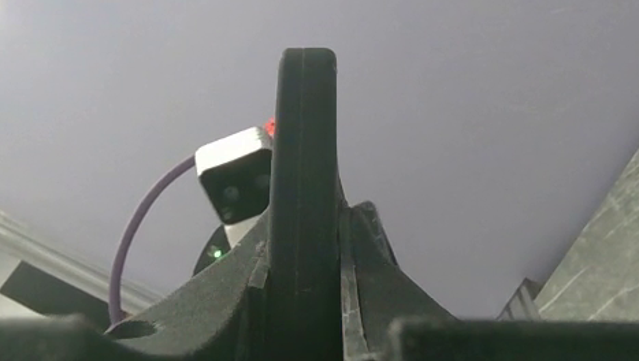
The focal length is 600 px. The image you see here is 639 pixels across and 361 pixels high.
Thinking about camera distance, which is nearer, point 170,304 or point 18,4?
point 170,304

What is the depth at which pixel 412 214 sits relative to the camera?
0.850 m

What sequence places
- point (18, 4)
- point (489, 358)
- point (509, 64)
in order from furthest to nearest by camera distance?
point (18, 4), point (509, 64), point (489, 358)

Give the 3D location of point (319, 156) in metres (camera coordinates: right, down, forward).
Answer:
(0.000, -0.005, 0.117)

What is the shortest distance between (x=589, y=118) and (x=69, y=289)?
0.834m

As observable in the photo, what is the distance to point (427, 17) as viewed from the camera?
2.499ft

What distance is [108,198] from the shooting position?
897mm

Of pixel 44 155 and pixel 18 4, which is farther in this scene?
pixel 44 155

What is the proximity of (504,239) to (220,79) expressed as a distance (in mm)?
459

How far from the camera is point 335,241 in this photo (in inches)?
4.43

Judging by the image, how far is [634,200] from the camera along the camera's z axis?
695 mm

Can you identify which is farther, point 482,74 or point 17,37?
point 17,37

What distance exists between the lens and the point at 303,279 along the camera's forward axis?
0.109 metres

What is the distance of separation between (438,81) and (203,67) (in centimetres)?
32.3

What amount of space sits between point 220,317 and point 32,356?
46mm

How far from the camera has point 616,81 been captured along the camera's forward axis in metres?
0.755

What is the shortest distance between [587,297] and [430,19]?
15.49 inches

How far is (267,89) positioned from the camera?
81.8cm

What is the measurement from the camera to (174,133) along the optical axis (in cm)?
85.3

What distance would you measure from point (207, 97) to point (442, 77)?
0.326 metres

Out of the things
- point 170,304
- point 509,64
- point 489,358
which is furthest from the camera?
point 509,64

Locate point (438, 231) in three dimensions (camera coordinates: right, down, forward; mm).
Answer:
(171, 72, 853)

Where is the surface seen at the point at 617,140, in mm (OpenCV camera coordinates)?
(400, -54, 778)
